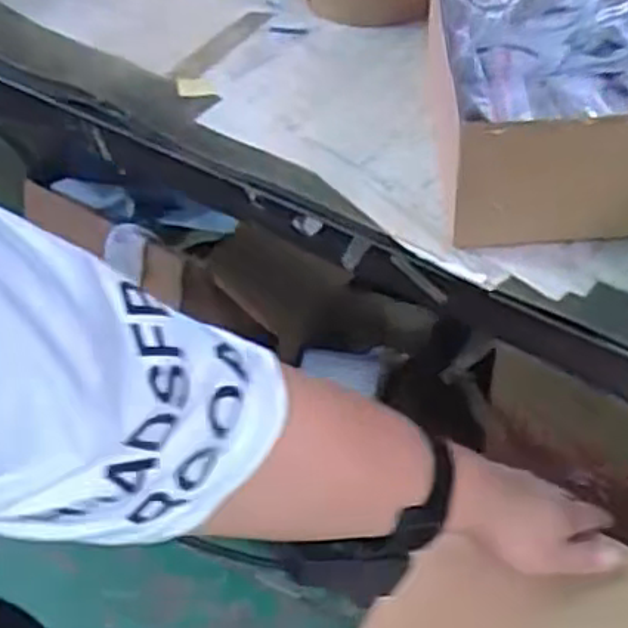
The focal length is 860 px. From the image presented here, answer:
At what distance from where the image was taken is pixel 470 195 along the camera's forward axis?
1.620 feet

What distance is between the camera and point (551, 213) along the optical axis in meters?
0.498

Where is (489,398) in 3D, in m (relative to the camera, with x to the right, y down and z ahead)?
(0.164, 0.078, 0.776)

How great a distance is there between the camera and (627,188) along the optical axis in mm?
478

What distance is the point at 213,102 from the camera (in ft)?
2.048

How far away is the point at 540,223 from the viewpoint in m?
0.505

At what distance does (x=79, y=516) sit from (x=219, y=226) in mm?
579

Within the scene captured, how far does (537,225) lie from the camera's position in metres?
0.505

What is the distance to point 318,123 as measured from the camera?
1.959 feet

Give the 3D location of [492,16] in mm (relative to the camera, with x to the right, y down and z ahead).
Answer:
(113, -184, 534)

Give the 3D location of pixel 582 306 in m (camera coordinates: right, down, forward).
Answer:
(0.158, -0.004, 0.486)

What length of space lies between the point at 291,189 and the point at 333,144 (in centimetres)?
5.1

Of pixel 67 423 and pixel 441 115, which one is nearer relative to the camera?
pixel 67 423

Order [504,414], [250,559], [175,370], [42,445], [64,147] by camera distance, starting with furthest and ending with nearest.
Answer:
1. [250,559]
2. [504,414]
3. [64,147]
4. [175,370]
5. [42,445]

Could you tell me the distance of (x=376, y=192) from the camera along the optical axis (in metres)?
0.561

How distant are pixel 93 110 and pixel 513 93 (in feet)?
0.945

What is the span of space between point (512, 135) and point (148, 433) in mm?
269

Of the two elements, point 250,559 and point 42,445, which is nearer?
point 42,445

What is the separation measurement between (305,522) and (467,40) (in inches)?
11.20

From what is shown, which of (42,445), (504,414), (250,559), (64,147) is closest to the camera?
(42,445)

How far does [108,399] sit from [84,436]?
13 millimetres

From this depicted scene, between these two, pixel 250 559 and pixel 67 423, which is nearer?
pixel 67 423

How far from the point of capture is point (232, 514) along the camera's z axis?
1.217 ft
